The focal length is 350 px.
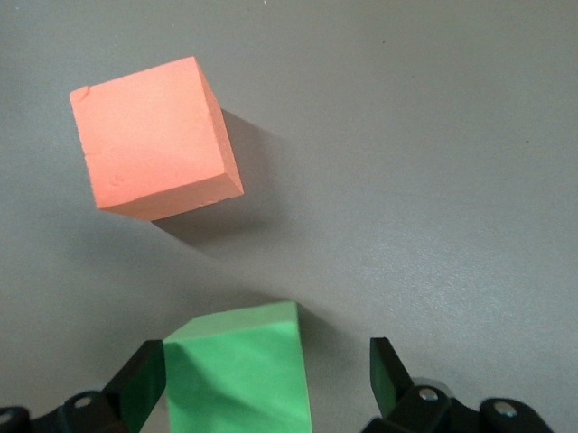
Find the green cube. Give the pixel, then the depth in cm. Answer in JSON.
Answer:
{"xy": [236, 375], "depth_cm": 14.4}

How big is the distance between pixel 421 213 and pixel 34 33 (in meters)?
0.28

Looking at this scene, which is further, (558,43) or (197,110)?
(558,43)

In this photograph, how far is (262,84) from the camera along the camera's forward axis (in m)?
0.22

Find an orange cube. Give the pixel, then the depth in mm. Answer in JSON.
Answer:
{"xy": [153, 138], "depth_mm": 161}

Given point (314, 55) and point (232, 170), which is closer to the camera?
point (232, 170)

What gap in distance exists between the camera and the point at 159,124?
0.16 metres

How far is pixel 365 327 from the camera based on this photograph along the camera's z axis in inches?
8.12

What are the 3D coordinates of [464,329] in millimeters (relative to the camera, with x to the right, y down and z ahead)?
(102, 66, 205)

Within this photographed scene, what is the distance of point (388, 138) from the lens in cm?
21.8

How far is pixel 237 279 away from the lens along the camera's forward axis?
0.21 metres

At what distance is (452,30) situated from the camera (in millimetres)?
224

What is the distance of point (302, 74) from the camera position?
0.22 metres

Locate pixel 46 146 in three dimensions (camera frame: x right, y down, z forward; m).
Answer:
(-0.158, -0.046, 0.224)

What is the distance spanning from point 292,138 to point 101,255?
13.9cm

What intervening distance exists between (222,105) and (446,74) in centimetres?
14.4

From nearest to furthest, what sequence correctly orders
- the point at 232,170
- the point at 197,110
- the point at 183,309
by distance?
the point at 197,110 < the point at 232,170 < the point at 183,309

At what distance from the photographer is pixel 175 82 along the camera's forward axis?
6.45 inches

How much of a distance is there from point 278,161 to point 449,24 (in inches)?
5.62
